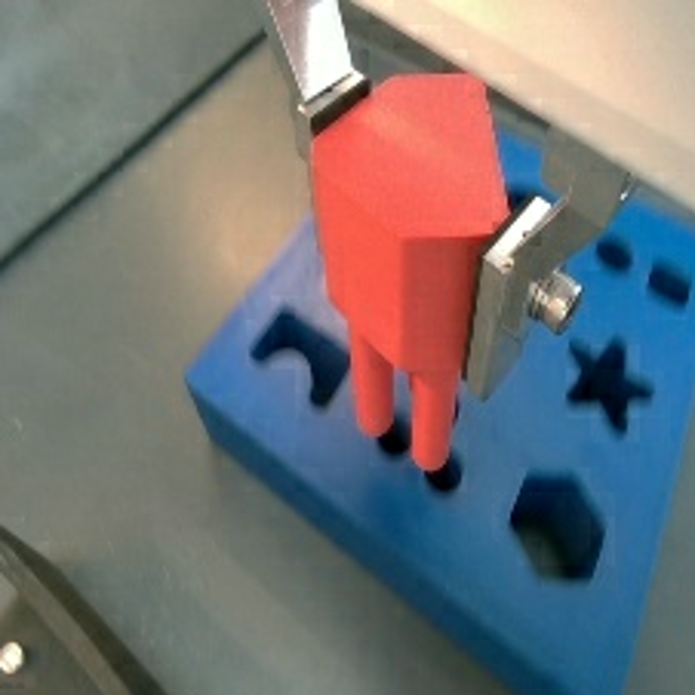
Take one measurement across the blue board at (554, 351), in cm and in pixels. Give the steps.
Real size ~ 24.0 cm
Opposite edges: (375, 571), (665, 217)
Apparent size = sqrt((665 - 375)**2 + (571 - 217)**2) = 458 px
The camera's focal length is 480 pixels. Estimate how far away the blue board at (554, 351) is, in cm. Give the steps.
Depth = focal length * real size / apparent size = 480 * 24.0 / 458 = 25.2 cm
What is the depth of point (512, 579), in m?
0.205
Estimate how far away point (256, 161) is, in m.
0.392
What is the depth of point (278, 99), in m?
0.426
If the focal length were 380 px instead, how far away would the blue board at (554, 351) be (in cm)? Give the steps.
Depth = focal length * real size / apparent size = 380 * 24.0 / 458 = 19.9 cm
